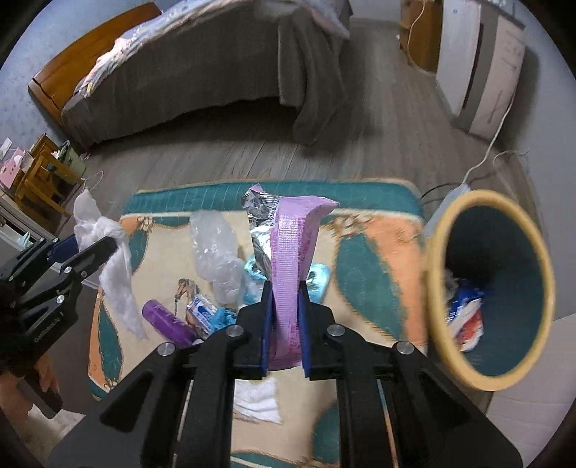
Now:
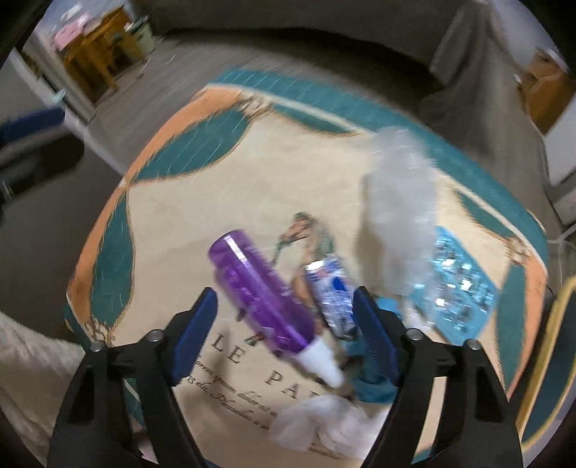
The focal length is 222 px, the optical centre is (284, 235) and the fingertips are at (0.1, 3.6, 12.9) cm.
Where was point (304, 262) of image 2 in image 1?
[188, 304]
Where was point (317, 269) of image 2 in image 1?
[191, 305]
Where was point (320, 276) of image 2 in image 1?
[193, 308]
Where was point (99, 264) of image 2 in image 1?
[101, 348]
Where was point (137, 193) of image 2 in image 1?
[107, 299]
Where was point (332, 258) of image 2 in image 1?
[195, 297]
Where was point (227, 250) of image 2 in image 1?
[151, 313]
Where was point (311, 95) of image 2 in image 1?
[171, 203]
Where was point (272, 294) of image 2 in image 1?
[175, 328]
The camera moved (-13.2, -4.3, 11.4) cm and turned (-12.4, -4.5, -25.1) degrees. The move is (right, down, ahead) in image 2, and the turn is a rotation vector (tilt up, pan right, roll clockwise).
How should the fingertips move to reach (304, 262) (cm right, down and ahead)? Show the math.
Match in image 1: (188, 304)
Lens distortion: too large to triangulate
Depth ≈ 16.1 cm
Right of the camera = (x − centre x) × depth / focal length = (304 − 284) × 16.1 / 222 = 1.5 cm
Down from the camera = (y − centre y) × depth / focal length = (262 − 235) × 16.1 / 222 = 2.0 cm
Offset = (right, down, depth) − fingertips = (1.5, 2.0, 16.1) − (0.1, 3.6, 12.9) = (1.4, -1.6, 3.2) cm
Is that point where the fingertips would close? no
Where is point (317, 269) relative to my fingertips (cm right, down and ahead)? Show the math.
Match in image 1: (191, 305)
Lens distortion: too large to triangulate
Depth ≈ 14.9 cm
Right of the camera = (x − centre x) × depth / focal length = (317 − 284) × 14.9 / 222 = 2.2 cm
Down from the camera = (y − centre y) × depth / focal length = (269 − 235) × 14.9 / 222 = 2.3 cm
Offset = (right, down, depth) − fingertips = (2.2, 2.3, 14.9) − (0.1, 3.6, 12.9) = (2.1, -1.3, 2.0) cm
Is that point where the fingertips would close? no
